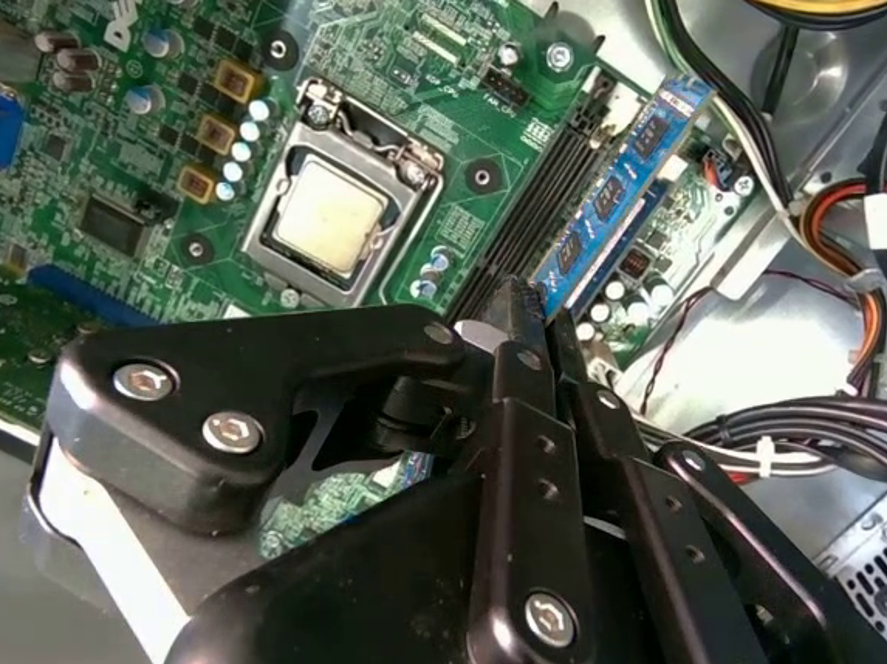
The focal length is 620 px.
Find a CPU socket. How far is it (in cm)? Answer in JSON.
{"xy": [353, 186], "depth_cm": 20.1}
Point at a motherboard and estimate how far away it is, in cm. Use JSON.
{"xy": [198, 158], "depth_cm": 20.5}
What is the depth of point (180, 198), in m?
0.21
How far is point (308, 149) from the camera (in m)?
0.20
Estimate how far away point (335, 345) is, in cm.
10.0
